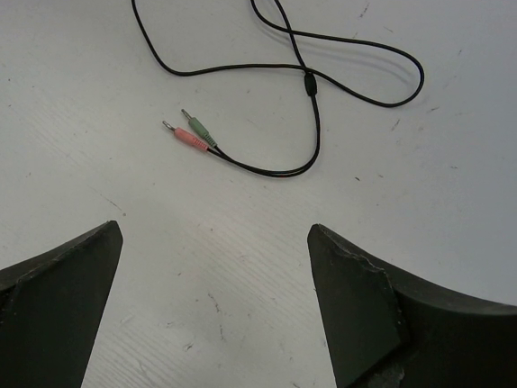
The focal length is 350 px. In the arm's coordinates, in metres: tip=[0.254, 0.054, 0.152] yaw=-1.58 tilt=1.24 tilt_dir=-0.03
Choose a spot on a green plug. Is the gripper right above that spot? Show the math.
Green plug: at (202, 131)
Going straight down, the gripper lands at: (211, 274)
Error right in the picture ≈ -0.011 m
Error up in the picture ≈ 0.122 m
Picture right, in the arm's axes = (cos(yaw), sin(yaw)) = (cos(-1.58), sin(-1.58)) = (-0.009, -1.000)
Picture up, in the arm's axes = (-sin(yaw), cos(yaw)) = (1.000, -0.009)
Move = error right * picture right + error up * picture up = -0.011 * (-0.009, -1.000) + 0.122 * (1.000, -0.009) = (0.122, 0.010) m
New position = tip + move = (0.254, 0.054) + (0.122, 0.010) = (0.376, 0.064) m
Length of the move = sqrt(0.122^2 + 0.010^2) = 0.122 m
Lined up (within 0.02 m)? 0.122 >= 0.02, so no
